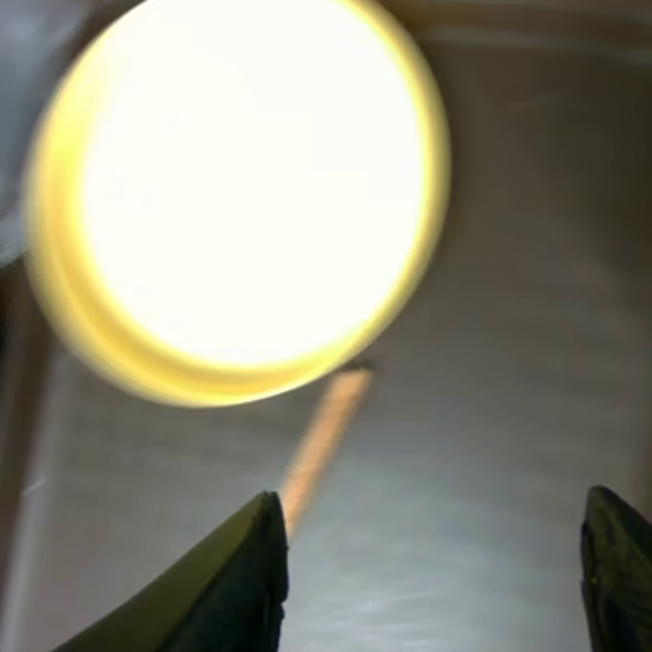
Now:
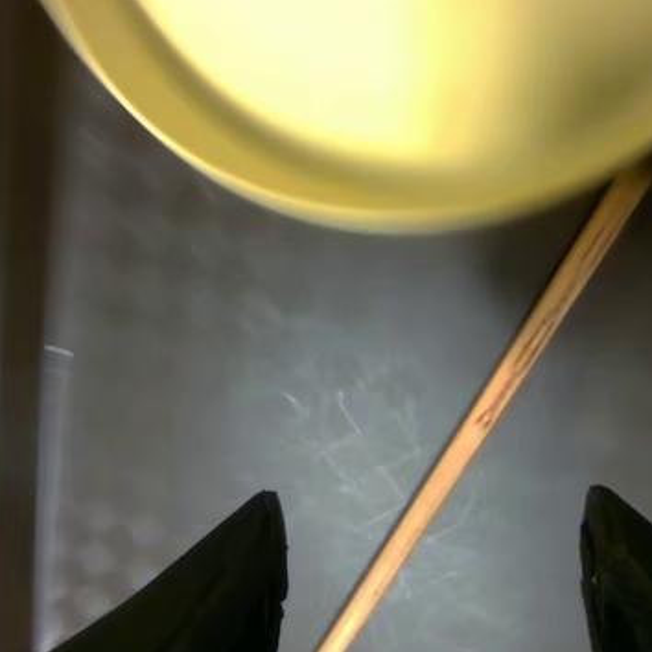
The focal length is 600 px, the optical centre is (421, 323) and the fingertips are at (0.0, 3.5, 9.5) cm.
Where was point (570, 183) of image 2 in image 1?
[332, 364]
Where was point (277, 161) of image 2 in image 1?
[191, 378]
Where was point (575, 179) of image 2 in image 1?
[334, 362]
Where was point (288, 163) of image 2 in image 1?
[197, 377]
